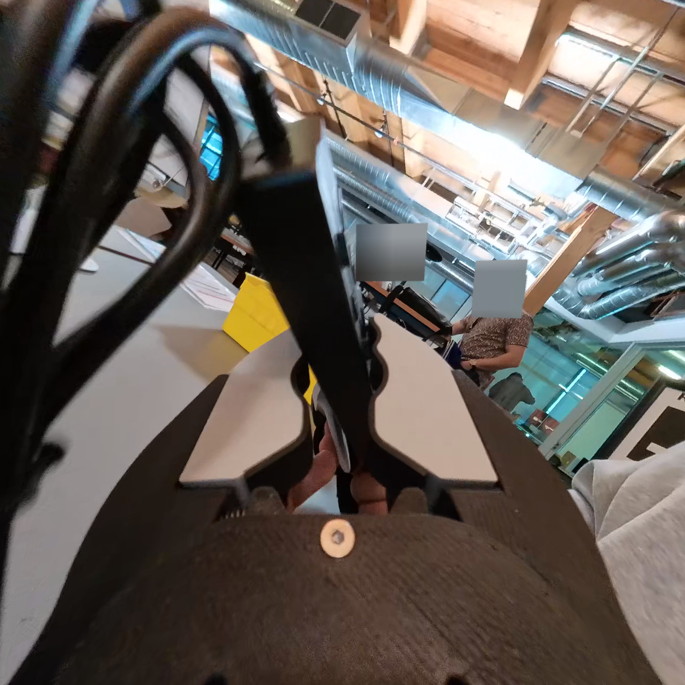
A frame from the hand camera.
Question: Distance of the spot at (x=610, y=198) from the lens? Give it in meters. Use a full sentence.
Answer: The z-distance from the camera to the spot at (x=610, y=198) is 2.175m.

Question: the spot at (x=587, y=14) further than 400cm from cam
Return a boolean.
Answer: False

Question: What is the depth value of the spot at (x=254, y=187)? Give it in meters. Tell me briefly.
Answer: The spot at (x=254, y=187) appears at a camera distance of 0.065m.

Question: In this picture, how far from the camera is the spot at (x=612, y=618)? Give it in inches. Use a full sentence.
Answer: From where the picture was taken, the spot at (x=612, y=618) is about 1.8in away.

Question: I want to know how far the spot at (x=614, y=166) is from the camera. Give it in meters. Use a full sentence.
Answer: The distance from the camera to the spot at (x=614, y=166) is 2.566m.

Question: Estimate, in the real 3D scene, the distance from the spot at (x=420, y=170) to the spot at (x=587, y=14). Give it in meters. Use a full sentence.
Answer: The spot at (x=420, y=170) and the spot at (x=587, y=14) sit about 2.976m from each other.

